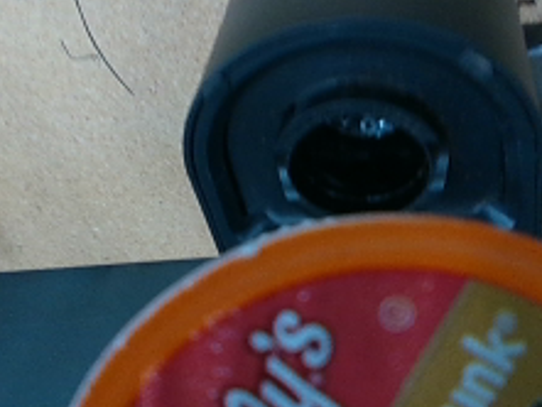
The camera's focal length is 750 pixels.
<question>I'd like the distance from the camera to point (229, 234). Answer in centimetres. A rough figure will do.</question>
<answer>28 centimetres</answer>
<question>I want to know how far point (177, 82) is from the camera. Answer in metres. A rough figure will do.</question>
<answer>0.58 metres</answer>
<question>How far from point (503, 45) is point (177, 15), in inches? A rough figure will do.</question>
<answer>14 inches</answer>
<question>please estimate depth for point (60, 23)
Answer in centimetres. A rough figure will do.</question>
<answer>55 centimetres</answer>
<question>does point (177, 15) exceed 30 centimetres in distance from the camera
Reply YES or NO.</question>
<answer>YES</answer>
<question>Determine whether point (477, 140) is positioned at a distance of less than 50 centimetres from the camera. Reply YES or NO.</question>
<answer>YES</answer>
